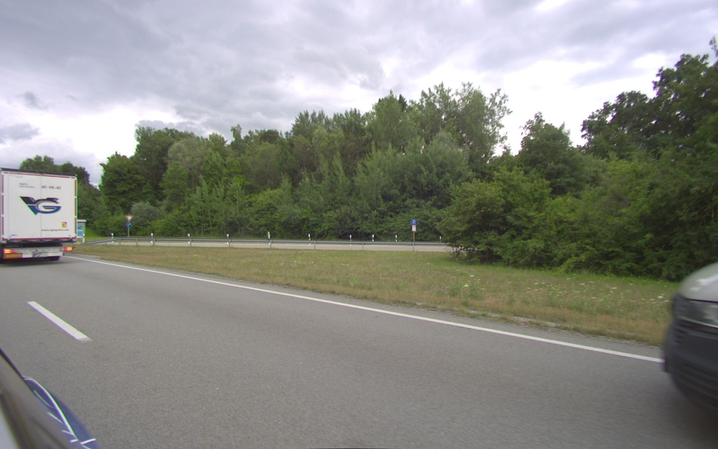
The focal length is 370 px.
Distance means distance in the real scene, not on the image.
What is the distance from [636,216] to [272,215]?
4637 cm

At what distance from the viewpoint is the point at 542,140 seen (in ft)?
131

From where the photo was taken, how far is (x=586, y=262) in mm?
15423

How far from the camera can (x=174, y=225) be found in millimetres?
64104

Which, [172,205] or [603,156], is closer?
[603,156]

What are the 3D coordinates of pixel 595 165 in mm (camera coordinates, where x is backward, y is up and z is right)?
(-42692, 6395, 27670)

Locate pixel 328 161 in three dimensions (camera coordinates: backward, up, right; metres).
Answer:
(-54.76, 8.83, -3.61)

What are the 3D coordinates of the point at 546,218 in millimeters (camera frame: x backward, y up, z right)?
(-16934, 223, 8756)

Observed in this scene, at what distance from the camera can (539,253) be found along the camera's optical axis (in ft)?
54.6

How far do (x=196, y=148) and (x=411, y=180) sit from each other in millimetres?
53233

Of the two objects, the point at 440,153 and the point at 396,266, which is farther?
the point at 440,153

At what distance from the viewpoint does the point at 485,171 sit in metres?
47.3

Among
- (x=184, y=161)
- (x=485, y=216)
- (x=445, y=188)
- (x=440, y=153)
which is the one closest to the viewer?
(x=485, y=216)

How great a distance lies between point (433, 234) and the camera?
41650 mm

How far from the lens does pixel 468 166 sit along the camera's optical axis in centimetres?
4852

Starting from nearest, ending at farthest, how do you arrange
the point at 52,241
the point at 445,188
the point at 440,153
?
the point at 52,241
the point at 445,188
the point at 440,153

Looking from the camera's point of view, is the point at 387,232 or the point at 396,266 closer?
the point at 396,266

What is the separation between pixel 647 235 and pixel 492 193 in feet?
20.7

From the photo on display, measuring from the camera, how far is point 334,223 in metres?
46.2

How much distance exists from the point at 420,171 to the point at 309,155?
1097 inches

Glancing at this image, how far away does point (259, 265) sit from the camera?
19.7 metres

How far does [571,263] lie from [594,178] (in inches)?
1298

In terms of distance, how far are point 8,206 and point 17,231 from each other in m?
2.39
